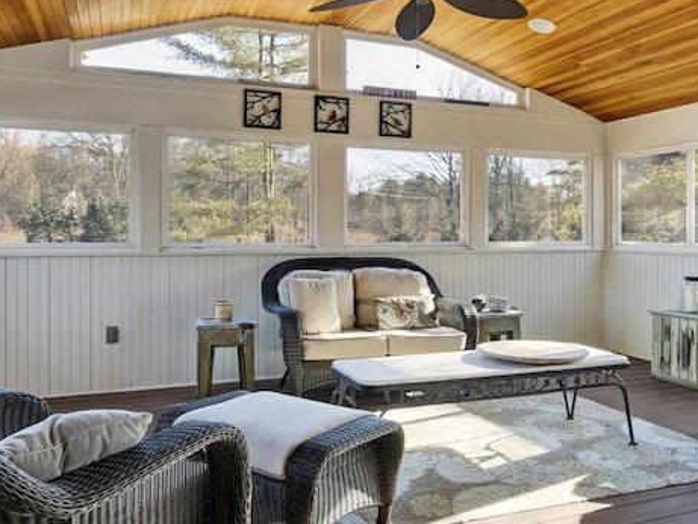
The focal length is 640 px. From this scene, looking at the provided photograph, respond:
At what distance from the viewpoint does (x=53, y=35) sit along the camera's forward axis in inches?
179

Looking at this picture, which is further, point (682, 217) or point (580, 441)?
point (682, 217)

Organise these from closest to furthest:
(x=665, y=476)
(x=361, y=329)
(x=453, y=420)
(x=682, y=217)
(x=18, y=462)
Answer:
(x=18, y=462), (x=665, y=476), (x=453, y=420), (x=361, y=329), (x=682, y=217)

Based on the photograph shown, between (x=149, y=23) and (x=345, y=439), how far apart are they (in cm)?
379

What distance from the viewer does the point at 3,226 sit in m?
4.68

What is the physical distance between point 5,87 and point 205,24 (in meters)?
1.52

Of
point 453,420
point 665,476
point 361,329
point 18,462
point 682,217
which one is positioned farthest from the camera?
point 682,217

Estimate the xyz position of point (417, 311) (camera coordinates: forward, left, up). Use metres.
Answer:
(4.75, -0.51, -0.36)

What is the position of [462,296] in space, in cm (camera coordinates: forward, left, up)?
(590, -105, -31)

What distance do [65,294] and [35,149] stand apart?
108 cm

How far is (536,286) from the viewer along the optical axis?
20.3 feet

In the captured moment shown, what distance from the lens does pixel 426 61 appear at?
5.71 metres

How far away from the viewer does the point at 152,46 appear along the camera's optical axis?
16.2 feet

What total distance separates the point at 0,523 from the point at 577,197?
601 centimetres

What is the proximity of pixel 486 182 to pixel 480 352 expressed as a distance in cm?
272

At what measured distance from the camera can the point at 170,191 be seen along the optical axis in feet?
16.5

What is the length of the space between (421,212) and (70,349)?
10.2ft

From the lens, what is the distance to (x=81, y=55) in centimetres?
476

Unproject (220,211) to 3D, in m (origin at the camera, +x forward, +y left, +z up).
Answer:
(5.18, 1.04, 0.41)

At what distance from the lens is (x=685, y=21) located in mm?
4173

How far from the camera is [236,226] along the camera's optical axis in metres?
5.25

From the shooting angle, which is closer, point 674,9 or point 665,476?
point 665,476

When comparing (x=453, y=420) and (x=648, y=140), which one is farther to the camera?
(x=648, y=140)
